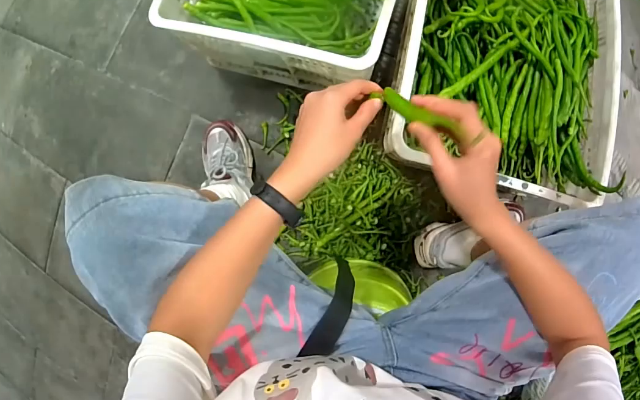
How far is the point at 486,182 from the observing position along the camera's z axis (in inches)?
12.79

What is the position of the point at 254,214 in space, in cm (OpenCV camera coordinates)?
(-6.0, 1.3, 34.2)

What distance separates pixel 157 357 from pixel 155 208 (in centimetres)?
15.6

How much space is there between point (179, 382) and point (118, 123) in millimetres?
751

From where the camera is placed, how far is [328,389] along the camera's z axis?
287 millimetres

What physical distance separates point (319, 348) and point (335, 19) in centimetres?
53.6

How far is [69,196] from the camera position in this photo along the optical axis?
0.321 metres

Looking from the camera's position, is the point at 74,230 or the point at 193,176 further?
the point at 193,176

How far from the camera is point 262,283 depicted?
0.424 meters

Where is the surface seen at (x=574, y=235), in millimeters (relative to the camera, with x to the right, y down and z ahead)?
(313, 43, 384)

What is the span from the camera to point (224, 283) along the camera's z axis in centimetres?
33.3

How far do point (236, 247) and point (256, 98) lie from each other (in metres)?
0.540

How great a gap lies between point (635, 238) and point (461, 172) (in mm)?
261

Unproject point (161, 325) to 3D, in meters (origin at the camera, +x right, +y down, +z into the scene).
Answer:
(-0.152, 0.120, 0.322)

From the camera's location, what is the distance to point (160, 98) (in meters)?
0.811

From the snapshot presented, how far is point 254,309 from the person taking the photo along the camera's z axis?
415 mm

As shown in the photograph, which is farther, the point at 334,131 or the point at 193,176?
the point at 193,176

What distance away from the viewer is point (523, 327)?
40.0 centimetres

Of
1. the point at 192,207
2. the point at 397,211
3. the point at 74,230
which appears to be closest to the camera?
the point at 74,230

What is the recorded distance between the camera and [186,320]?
1.060 feet

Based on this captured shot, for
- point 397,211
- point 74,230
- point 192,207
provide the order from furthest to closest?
point 397,211 → point 192,207 → point 74,230

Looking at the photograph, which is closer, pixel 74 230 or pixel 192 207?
pixel 74 230

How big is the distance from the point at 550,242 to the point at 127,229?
0.488 meters
